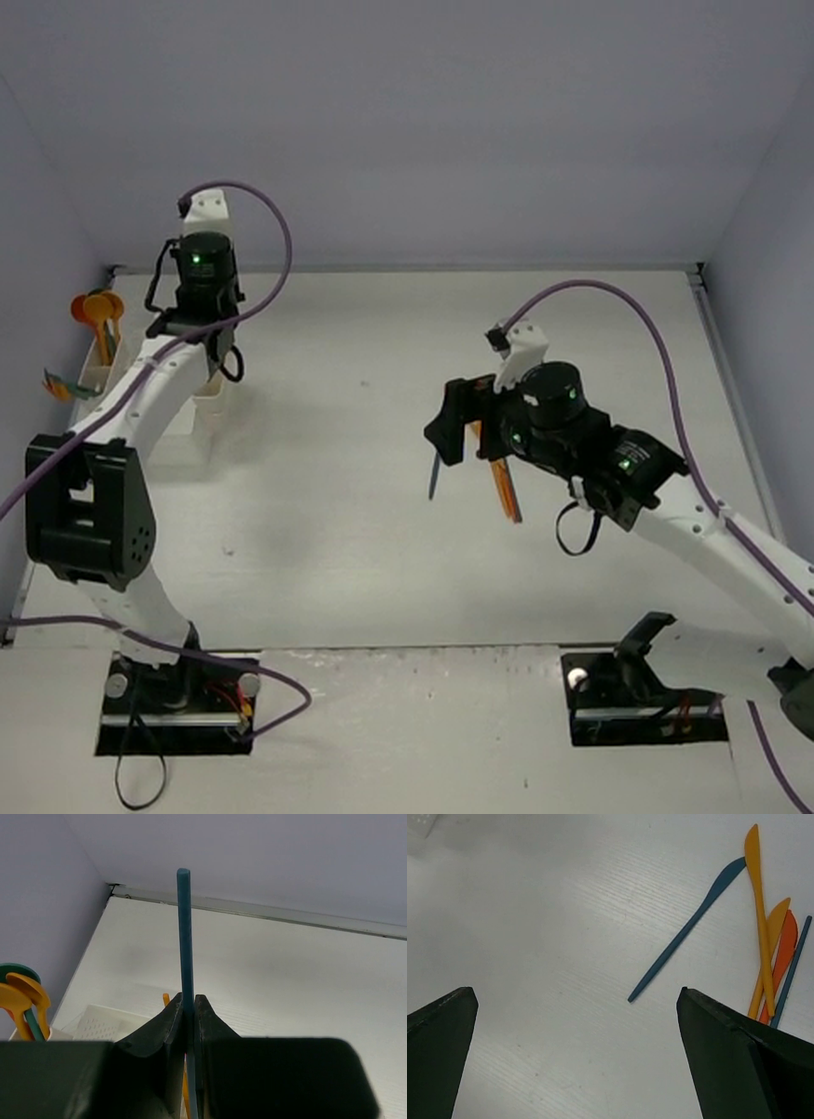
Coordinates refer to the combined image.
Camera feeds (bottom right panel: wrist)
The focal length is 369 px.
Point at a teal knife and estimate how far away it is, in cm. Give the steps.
Location: (685, 932)
Edges: (628, 996), (743, 857)
Apparent span = √((743 - 628)² + (996 - 857)²) = 180 px
Actual span ≈ 17.8 cm
Distance = focal length · actual span / apparent span = 369 · 17.8 / 180 = 36.5 cm
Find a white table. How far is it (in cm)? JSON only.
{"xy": [559, 862], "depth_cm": 42.5}
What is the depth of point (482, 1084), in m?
0.40
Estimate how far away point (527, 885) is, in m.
0.43
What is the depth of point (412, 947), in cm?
46.9
